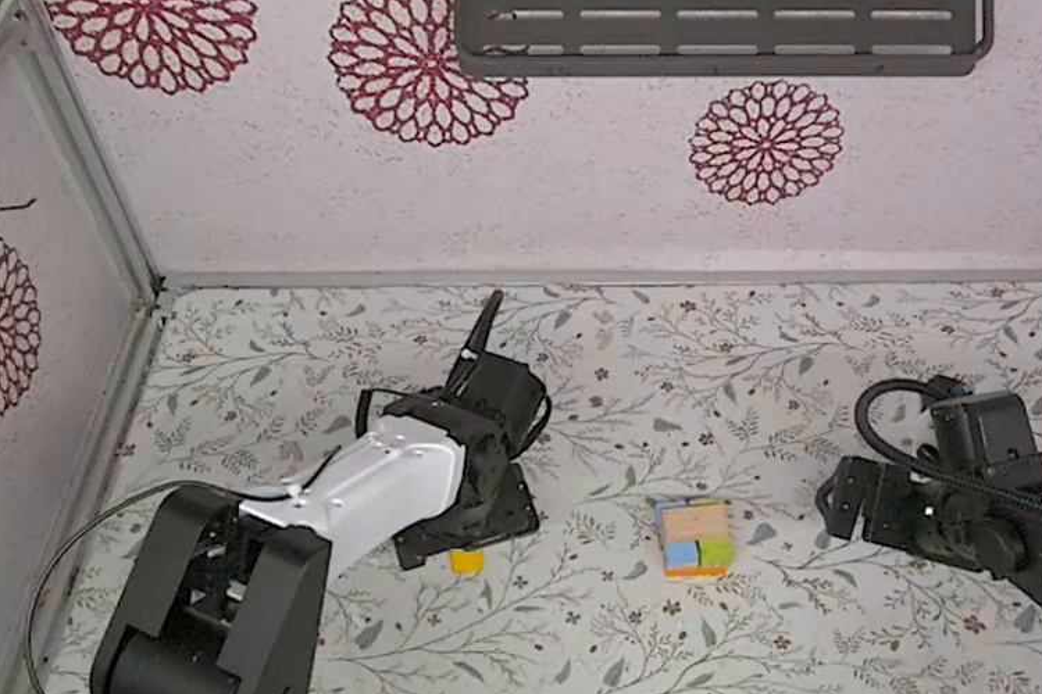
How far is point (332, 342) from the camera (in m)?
1.175
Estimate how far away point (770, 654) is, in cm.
93.9
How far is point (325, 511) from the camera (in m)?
0.565
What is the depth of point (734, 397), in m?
1.130
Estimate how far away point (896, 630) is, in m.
0.955
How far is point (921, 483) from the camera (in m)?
0.819
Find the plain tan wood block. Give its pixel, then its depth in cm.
(703, 522), 96.9 cm
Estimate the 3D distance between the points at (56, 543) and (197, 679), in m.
0.663
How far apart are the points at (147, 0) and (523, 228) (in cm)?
46.1
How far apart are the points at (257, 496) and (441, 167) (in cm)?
69.1
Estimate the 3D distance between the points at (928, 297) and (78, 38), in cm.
96.7
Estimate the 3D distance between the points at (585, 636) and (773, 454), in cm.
28.5
